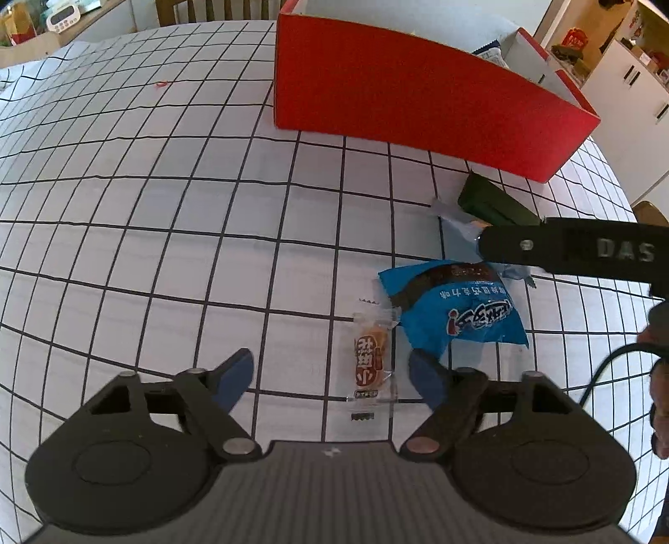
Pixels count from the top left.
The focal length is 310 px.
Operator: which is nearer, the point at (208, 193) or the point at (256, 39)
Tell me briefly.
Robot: The point at (208, 193) is the nearer one.
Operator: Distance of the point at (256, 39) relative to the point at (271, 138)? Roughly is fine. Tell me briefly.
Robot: Roughly 21 cm in a straight line.
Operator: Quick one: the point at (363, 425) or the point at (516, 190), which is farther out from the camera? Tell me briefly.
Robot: The point at (516, 190) is farther.
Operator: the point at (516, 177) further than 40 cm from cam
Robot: no
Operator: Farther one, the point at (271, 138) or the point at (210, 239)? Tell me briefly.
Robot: Looks like the point at (271, 138).
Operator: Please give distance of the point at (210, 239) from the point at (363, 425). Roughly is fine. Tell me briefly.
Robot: approx 15 cm
